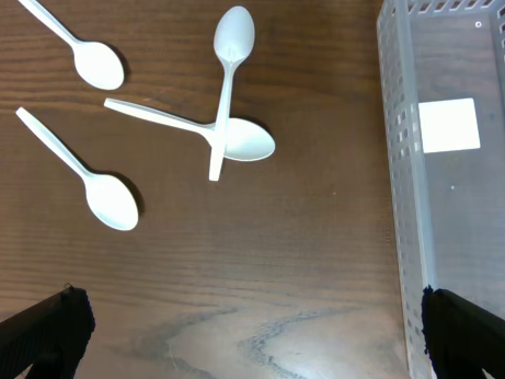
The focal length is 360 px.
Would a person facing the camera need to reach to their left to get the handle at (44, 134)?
no
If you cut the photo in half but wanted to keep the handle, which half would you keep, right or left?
left
